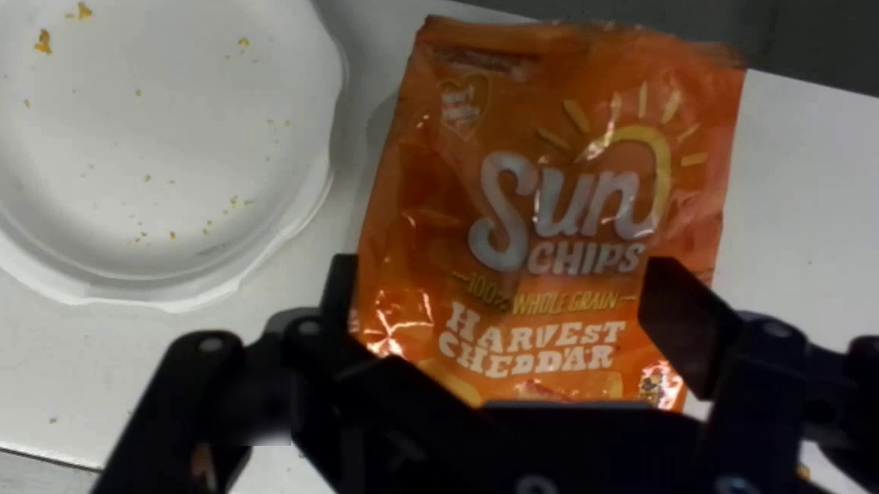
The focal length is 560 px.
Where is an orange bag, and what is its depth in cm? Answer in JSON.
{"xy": [554, 162], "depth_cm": 15.0}
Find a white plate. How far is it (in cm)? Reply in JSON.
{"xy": [126, 139], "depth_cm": 21.1}
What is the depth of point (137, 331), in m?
0.209
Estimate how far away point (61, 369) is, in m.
0.208
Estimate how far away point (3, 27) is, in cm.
20.6
